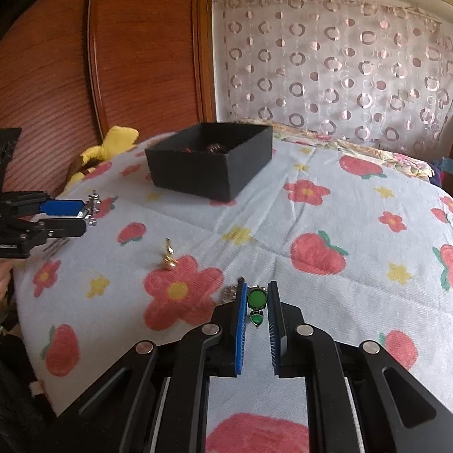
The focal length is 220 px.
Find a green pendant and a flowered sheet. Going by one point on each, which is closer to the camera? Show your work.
Green pendant: pixel (257, 298), depth ≈ 11.1 cm
Flowered sheet: pixel (373, 250), depth ≈ 17.7 cm
Comparison: 11.1 < 17.7
Closer to the camera: green pendant
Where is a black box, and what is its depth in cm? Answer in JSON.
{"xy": [218, 176], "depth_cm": 21.2}
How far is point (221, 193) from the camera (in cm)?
22.7
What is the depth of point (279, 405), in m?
0.093
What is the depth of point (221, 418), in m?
0.086
